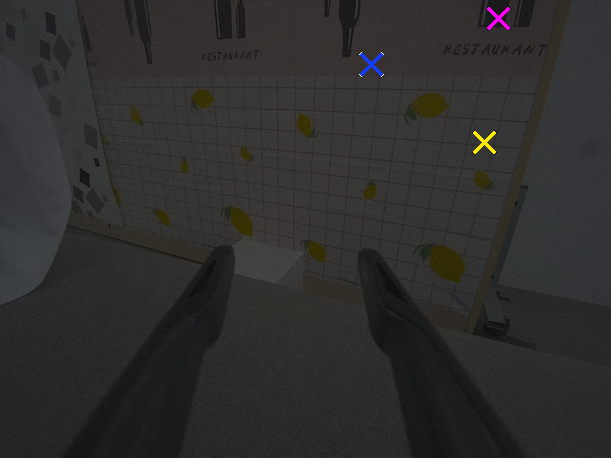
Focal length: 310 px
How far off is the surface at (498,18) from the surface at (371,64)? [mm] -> 236
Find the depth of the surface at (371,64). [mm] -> 677
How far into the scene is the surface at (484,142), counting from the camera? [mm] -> 650
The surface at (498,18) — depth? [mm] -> 574
